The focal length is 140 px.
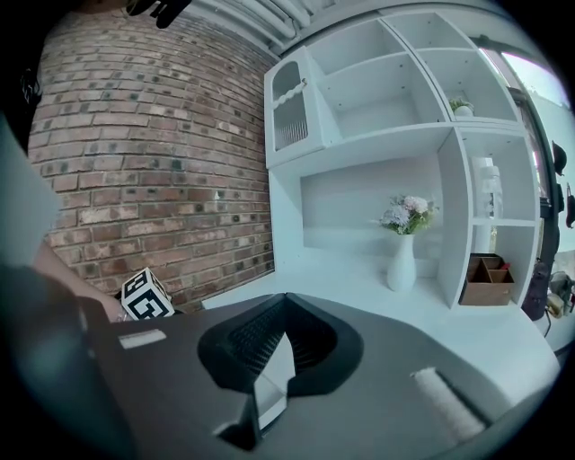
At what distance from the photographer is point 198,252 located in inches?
19.65

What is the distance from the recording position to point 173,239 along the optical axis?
426 millimetres

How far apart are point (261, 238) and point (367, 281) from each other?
0.569 meters

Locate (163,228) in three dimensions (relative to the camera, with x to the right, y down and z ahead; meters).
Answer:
(-0.451, 0.003, 0.396)

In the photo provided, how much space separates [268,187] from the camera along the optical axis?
78.7 cm

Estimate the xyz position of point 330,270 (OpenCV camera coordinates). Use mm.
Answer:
(215, 210, 625)

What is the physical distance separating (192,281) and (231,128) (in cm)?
75.0

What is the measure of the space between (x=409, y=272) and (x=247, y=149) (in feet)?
2.942

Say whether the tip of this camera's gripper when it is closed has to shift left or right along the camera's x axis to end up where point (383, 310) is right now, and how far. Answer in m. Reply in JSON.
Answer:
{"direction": "right", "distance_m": 0.285}

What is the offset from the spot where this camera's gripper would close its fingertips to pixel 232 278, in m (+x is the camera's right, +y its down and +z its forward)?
(-0.258, 0.195, 0.513)

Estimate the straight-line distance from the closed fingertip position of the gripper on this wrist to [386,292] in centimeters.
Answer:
48.3

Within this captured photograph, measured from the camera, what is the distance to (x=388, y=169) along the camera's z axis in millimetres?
536

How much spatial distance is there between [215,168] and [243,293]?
54.2cm

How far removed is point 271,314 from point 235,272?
2.036 feet

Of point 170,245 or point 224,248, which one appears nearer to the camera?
point 170,245

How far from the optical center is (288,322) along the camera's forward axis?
9.6 cm

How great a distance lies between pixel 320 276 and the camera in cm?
57.6

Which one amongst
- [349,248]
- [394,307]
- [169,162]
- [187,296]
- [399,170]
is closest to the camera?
[394,307]

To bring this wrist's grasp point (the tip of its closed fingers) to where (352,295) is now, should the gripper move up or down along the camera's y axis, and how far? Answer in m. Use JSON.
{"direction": "down", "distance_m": 0.177}

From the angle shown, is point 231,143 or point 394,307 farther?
point 231,143

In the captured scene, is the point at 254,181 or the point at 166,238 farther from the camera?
the point at 254,181

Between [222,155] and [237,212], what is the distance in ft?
0.927

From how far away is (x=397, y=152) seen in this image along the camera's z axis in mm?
391

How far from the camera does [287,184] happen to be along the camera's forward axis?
69.7 cm

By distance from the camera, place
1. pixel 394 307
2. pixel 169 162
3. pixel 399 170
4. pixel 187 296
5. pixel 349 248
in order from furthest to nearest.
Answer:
1. pixel 349 248
2. pixel 399 170
3. pixel 187 296
4. pixel 169 162
5. pixel 394 307

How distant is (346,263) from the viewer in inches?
25.06

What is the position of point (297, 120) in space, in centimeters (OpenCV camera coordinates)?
(4.8, -43.3, 46.4)
